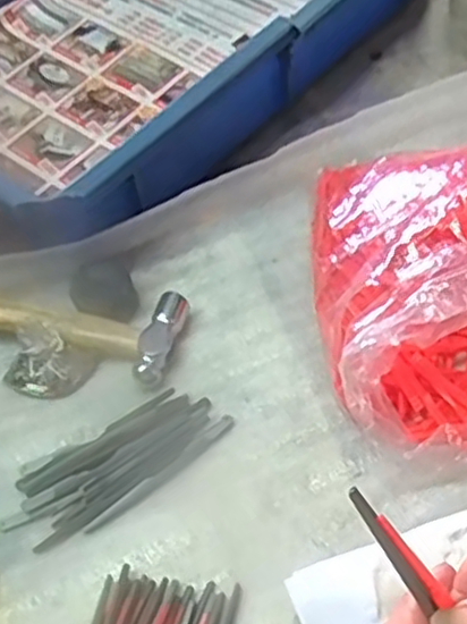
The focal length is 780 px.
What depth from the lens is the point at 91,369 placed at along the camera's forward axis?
483 mm

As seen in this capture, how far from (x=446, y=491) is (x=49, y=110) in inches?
16.58

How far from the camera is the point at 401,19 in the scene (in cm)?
66.9

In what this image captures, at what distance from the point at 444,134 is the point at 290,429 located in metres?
0.257

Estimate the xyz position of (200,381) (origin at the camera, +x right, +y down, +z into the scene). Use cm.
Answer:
(-2.0, 4.3, 46.8)

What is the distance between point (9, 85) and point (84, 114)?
0.074 metres

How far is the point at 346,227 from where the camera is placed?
471mm

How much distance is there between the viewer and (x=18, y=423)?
0.465 metres

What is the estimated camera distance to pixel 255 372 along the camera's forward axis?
470 millimetres

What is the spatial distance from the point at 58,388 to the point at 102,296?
2.69 inches

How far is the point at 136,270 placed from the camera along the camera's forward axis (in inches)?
20.22

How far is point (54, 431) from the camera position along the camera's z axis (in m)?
0.459

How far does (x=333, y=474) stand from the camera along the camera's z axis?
42.1 cm

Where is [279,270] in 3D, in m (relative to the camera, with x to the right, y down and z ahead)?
(0.031, -0.024, 0.520)

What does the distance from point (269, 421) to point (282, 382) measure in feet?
0.092

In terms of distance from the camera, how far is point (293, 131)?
0.606m

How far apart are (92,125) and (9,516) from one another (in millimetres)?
316

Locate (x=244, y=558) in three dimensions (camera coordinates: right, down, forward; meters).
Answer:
(0.006, 0.131, 0.397)
